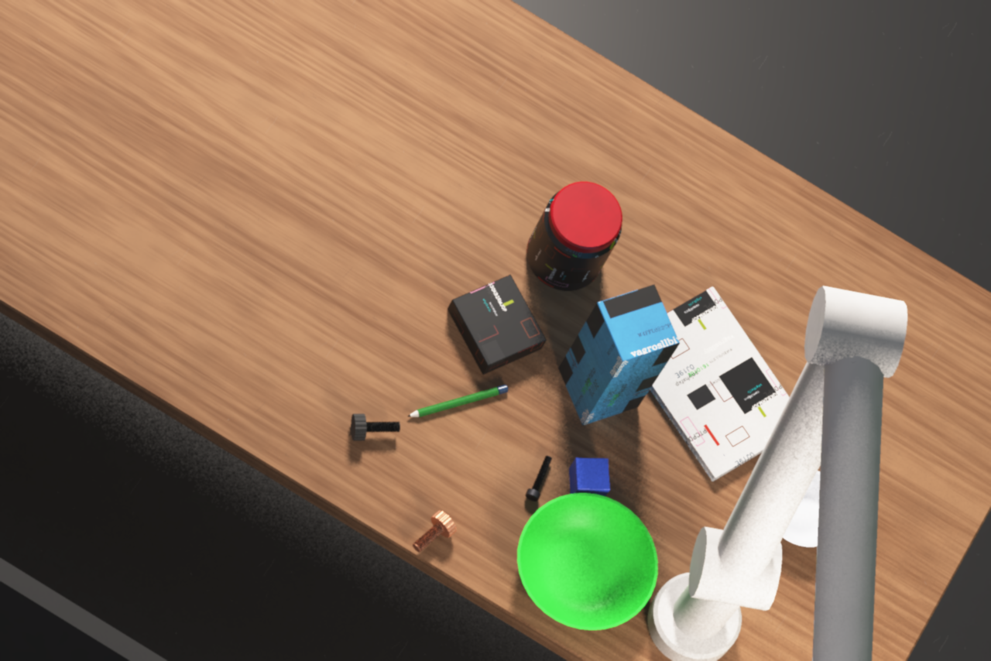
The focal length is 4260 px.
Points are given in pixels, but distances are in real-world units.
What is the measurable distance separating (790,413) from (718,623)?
1.330 feet

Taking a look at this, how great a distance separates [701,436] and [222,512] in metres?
0.764

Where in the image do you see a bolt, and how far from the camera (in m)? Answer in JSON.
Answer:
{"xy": [438, 529], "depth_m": 4.486}

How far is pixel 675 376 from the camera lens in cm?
460.9

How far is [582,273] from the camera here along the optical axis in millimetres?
4584

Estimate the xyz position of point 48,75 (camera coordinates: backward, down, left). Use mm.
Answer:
(-4607, -276, 484)

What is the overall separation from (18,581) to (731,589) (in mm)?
723

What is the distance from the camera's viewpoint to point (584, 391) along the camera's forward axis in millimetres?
4540

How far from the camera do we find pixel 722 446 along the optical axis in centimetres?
459.1

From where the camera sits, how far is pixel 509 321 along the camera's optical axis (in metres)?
4.577

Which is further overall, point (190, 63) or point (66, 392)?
point (66, 392)

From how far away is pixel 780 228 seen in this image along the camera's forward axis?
15.461 ft

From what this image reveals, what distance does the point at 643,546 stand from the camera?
4.517 meters

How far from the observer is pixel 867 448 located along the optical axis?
3973 mm

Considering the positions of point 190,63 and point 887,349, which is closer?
point 887,349

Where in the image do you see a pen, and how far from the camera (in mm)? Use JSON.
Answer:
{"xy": [460, 401], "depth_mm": 4555}

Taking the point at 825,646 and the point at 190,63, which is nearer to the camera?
the point at 825,646

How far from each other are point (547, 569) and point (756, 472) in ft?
1.280

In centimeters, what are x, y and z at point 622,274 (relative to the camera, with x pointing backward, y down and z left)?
(-465.5, -6.1, -13.9)
